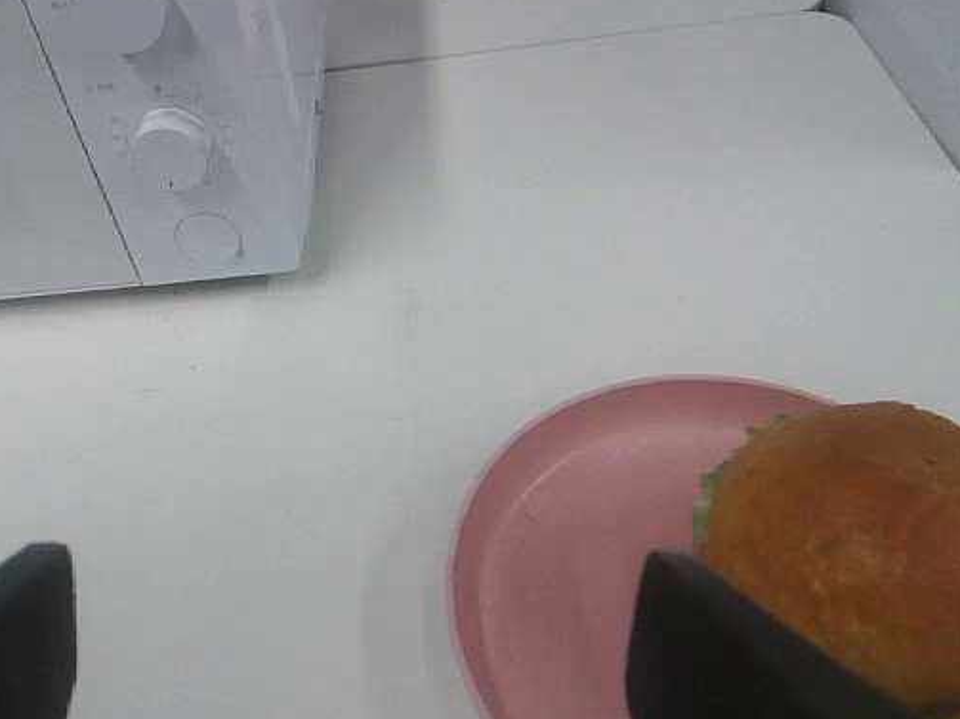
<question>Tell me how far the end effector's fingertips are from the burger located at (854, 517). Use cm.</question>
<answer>Something like 18.8 cm.</answer>
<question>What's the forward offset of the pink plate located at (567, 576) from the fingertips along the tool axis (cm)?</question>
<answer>22.5 cm or so.</answer>
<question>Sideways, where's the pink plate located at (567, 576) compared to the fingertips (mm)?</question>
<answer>88 mm to the right, roughly.</answer>
